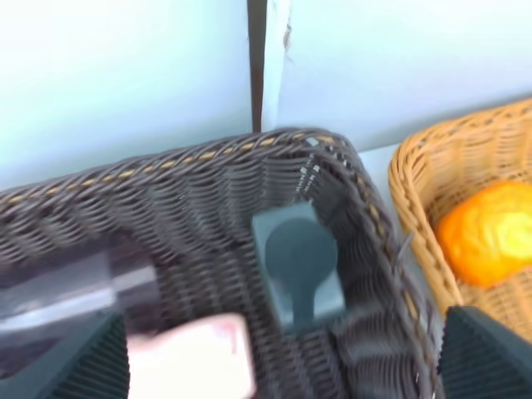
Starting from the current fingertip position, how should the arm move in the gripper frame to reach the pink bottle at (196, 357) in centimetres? The pink bottle at (196, 357) is 4.5 cm to the left, 12.1 cm down and 13.3 cm forward.
